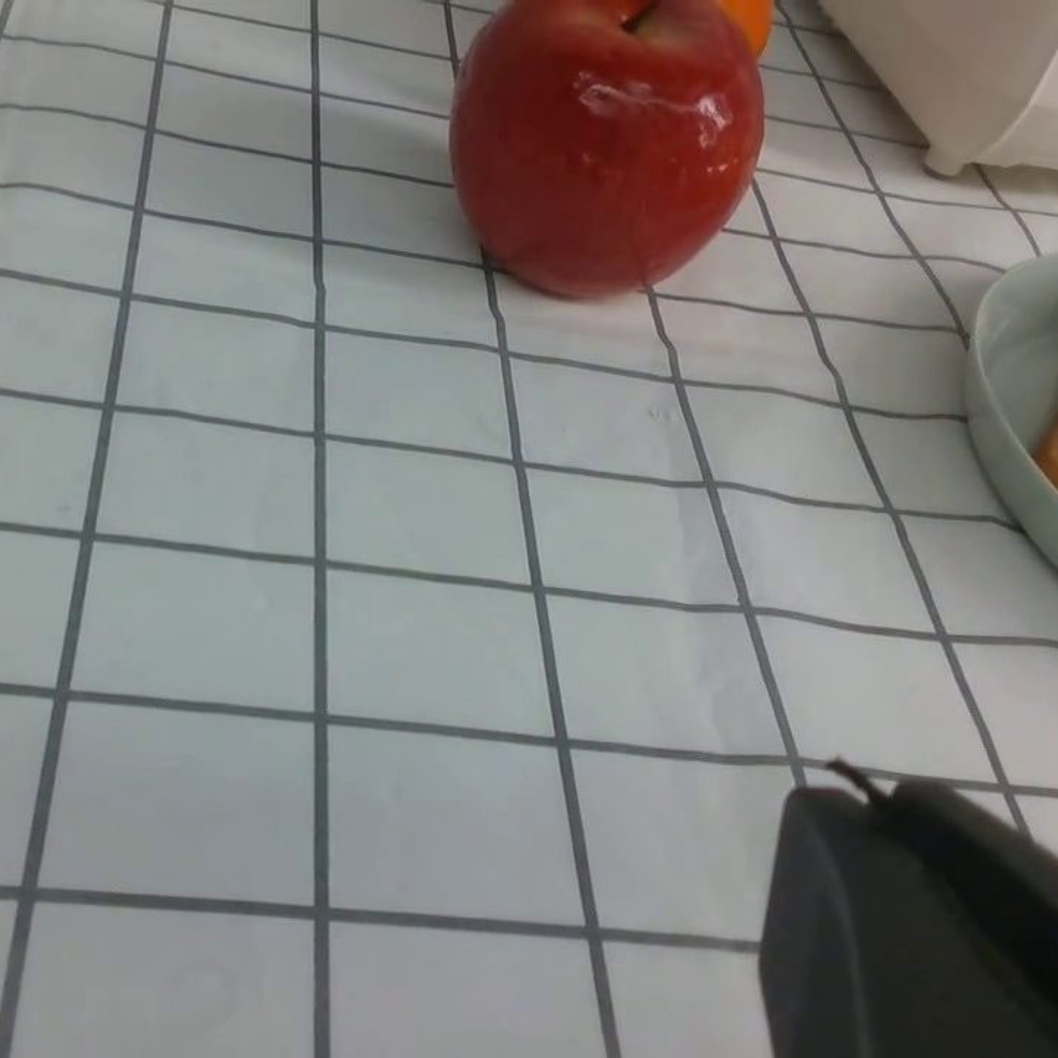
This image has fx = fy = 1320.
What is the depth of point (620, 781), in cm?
23.9
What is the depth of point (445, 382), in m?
0.307
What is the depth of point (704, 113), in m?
0.299
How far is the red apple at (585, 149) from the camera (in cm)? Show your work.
Physical size ≈ 7.2 cm
Opposite edges: (450, 149), (760, 149)
Size in pixels = 760 − 450 = 310 px
Depth = focal length × physical size ÷ size in pixels = 1320 × 7.2 ÷ 310 = 30.7 cm
